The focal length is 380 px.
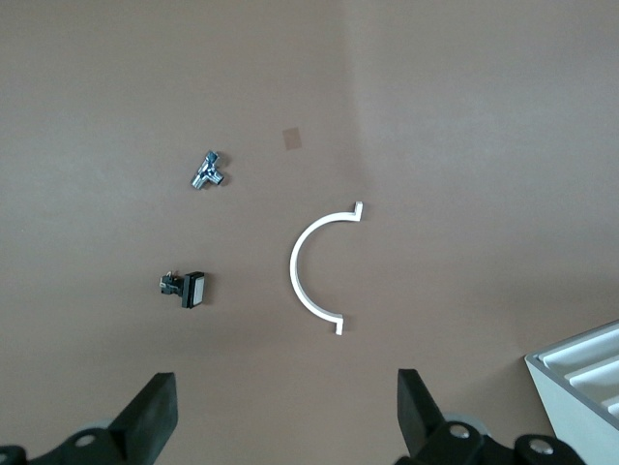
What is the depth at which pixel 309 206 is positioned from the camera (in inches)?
22.03

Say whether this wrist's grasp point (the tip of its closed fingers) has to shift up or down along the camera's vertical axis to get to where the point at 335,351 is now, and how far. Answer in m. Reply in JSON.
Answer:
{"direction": "down", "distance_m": 0.114}

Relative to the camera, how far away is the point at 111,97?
553 millimetres

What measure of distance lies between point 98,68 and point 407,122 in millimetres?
463

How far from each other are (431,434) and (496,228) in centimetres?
51.1

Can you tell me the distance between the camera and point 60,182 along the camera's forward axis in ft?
1.859

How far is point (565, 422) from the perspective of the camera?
51.8 cm

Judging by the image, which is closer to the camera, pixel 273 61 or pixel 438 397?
pixel 273 61

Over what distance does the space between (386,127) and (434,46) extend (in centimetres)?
13.2

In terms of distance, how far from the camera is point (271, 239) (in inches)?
22.27

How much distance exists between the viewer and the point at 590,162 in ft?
1.779

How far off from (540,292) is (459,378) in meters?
0.179

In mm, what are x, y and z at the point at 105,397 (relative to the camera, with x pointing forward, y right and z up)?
(595, -331, -257)

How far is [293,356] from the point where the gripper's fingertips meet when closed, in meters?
0.435

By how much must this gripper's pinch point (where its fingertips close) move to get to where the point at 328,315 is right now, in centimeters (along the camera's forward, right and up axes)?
(39.2, 3.4, -5.4)

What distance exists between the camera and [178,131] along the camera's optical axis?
0.555 metres

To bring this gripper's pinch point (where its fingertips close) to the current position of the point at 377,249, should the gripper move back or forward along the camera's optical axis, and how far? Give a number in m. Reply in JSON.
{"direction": "forward", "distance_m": 0.399}

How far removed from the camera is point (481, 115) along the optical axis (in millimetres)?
541

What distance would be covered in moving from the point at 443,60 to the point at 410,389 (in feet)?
1.741

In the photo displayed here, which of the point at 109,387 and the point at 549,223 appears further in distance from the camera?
the point at 109,387

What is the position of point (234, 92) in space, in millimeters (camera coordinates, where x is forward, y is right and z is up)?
(547, -114, 211)

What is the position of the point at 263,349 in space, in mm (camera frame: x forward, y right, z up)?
(581, -76, -174)

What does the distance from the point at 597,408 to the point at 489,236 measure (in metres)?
0.243

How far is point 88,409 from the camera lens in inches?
23.54
